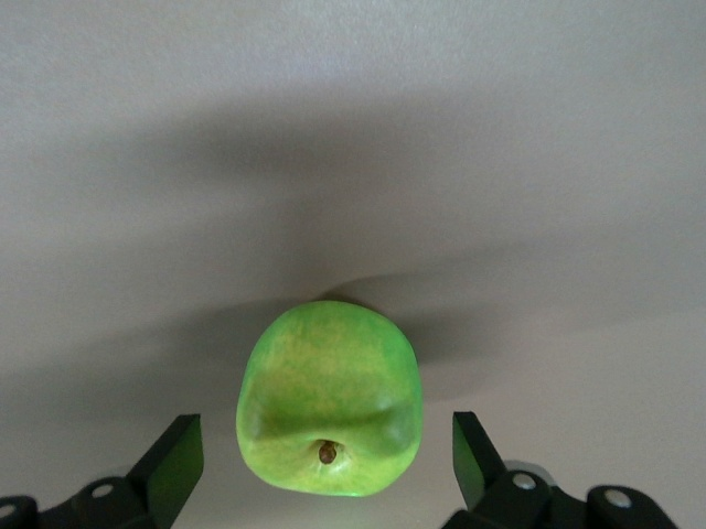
Q: What is the distance between the camera and the point at 477,447?
A: 4.8 inches
Q: Find the depth of the point at 168,503.
A: 4.8 inches
Q: Estimate the camera's range to the point at 71,312.
A: 8.2 inches
Q: Does the point at 428,310 sit beyond the 20 inches mark from the camera?
A: No
Q: What's the distance to the point at 253,274 from the camera position?
A: 7.9 inches
Q: Based on this photo, what's the distance between the point at 503,417 and the point at 168,503?
A: 7.3 inches
